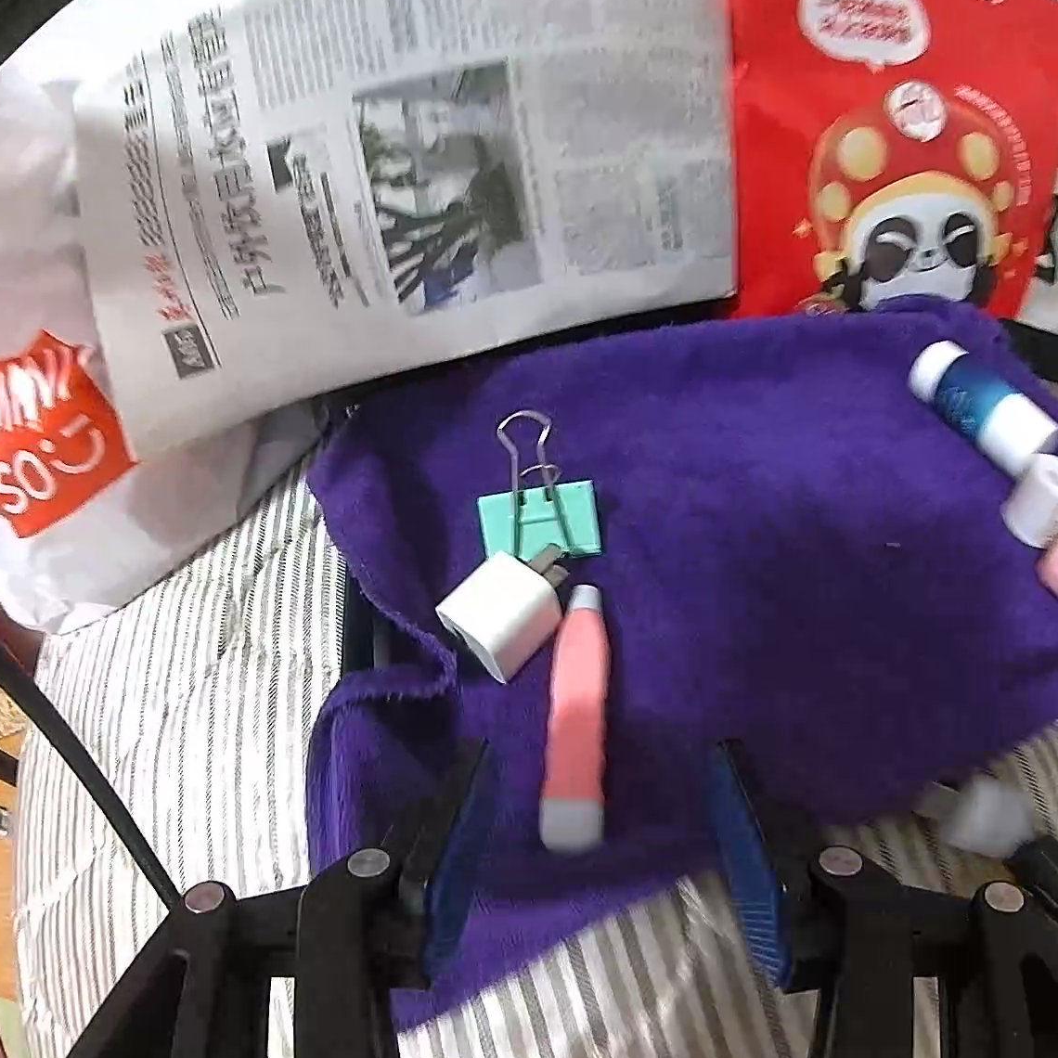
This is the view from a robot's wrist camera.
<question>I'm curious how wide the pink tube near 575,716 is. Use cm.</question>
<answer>1.6</answer>
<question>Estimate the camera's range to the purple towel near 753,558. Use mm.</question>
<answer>203</answer>
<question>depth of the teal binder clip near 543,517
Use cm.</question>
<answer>20.2</answer>
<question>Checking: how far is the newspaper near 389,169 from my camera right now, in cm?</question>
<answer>15.9</answer>
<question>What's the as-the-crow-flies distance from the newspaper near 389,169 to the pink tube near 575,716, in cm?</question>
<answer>21.3</answer>
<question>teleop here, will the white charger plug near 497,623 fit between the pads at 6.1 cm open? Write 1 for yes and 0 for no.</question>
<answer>1</answer>
